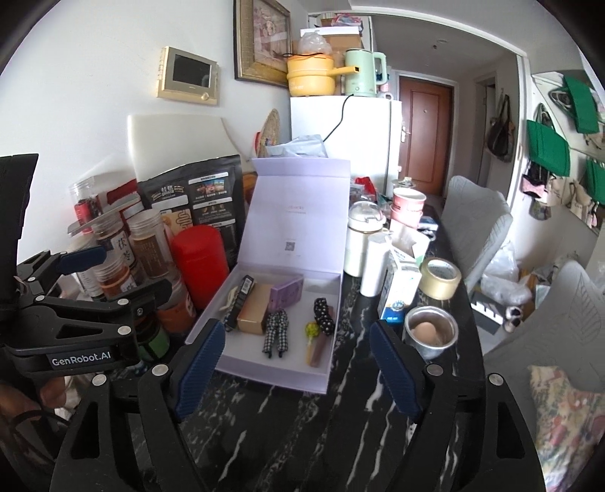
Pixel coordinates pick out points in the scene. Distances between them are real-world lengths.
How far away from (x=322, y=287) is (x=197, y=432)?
0.359m

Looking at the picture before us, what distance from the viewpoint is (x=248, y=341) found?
0.384 meters

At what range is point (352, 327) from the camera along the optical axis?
41.0 cm

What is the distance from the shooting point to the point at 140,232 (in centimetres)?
29.5

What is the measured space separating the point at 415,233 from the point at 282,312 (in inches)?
13.17

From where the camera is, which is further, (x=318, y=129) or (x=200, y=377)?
(x=318, y=129)

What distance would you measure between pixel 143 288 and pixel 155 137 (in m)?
0.504

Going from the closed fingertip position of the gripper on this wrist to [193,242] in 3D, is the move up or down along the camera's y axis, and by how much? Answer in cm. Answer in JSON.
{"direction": "up", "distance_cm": 6.5}

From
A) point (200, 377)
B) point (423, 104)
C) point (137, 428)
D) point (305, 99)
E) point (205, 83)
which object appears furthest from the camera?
point (423, 104)

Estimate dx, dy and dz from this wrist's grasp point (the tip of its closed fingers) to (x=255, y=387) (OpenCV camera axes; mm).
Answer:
(-66, 161, 185)

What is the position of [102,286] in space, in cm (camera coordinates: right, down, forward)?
(-29.2, 4.2, 25.5)

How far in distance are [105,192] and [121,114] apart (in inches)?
7.24

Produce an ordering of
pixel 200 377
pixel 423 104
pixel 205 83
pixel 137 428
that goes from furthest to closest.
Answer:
pixel 423 104
pixel 205 83
pixel 137 428
pixel 200 377

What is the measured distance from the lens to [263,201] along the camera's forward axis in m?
0.522

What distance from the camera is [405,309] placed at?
1.273ft

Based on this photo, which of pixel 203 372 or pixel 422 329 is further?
pixel 422 329

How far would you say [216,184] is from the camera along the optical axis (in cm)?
45.4

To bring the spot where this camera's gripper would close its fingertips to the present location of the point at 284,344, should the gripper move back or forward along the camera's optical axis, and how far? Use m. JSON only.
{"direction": "forward", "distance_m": 0.229}

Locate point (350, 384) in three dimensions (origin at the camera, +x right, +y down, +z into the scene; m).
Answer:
(0.081, 0.193, 0.313)

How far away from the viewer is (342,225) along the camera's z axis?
0.472 meters

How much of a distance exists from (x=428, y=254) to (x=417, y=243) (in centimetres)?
18.5

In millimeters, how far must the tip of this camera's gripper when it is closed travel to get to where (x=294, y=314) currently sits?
318

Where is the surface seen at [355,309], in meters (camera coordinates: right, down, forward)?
(0.115, 0.101, 0.450)

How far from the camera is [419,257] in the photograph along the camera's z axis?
471 mm

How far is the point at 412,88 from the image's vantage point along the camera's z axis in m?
2.609

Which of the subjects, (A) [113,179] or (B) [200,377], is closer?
(B) [200,377]

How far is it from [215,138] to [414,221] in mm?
616
